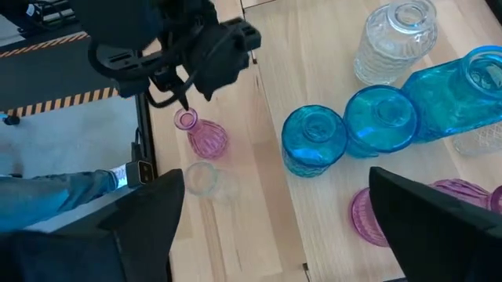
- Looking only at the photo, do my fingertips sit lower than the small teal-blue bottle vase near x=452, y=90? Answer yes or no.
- yes
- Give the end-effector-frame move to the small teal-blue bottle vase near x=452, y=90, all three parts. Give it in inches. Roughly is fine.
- 6 inches right, 1 inch up and 5 inches forward
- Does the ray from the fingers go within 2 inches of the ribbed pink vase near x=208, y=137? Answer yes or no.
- no
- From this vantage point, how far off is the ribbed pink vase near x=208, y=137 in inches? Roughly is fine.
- roughly 17 inches
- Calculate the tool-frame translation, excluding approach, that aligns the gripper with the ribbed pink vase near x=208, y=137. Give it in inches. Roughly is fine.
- 3 inches left, then 4 inches down
